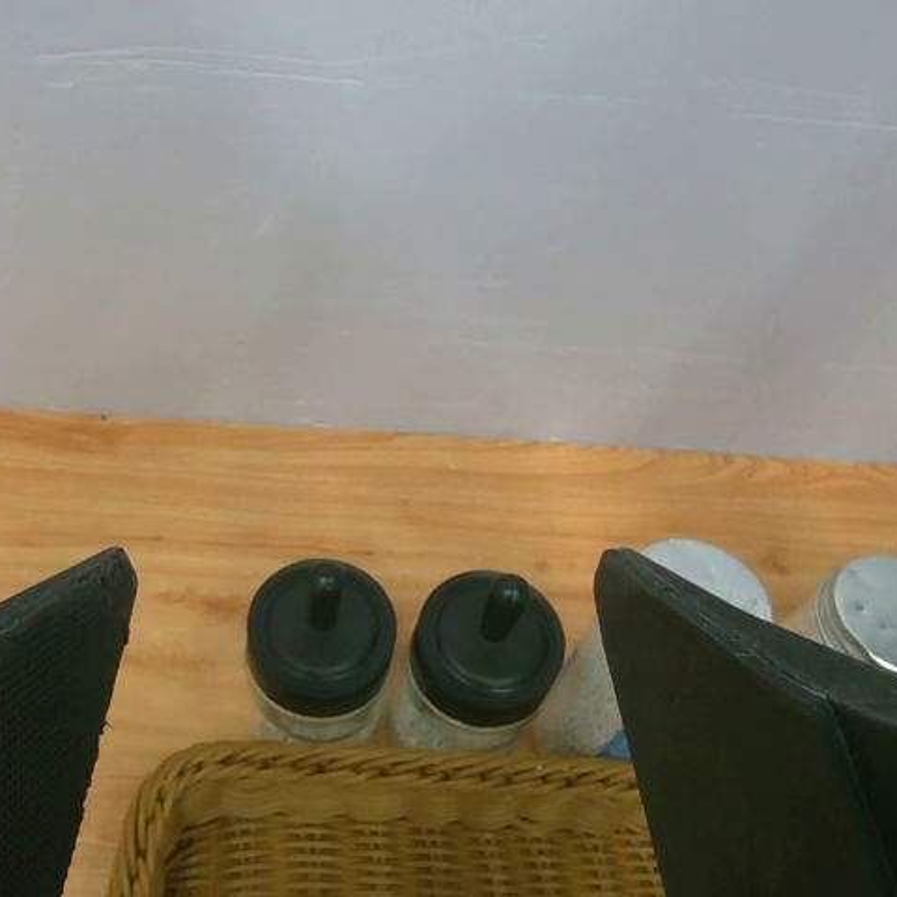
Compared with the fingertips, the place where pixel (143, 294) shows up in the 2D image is higher.
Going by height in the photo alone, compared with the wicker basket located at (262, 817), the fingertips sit higher.
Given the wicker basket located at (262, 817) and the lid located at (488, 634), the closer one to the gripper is the lid.
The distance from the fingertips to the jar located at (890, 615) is 10.1 inches.
